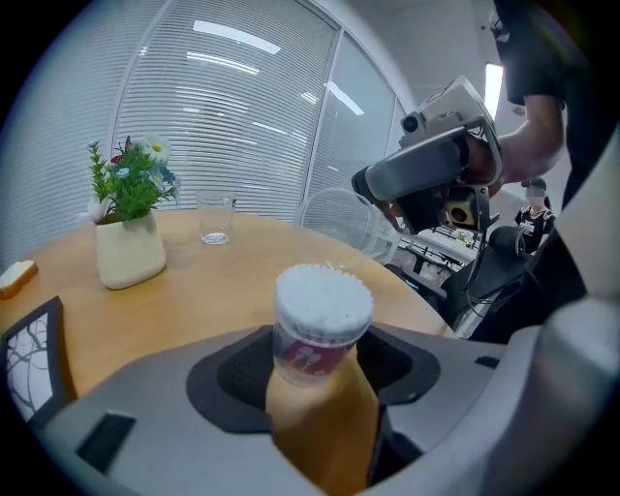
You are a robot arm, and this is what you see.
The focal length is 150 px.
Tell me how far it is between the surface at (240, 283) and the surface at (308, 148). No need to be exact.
38 inches.
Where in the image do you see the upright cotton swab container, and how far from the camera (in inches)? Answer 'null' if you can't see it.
(321, 325), 2 inches
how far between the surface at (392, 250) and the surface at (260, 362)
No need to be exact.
54 inches.
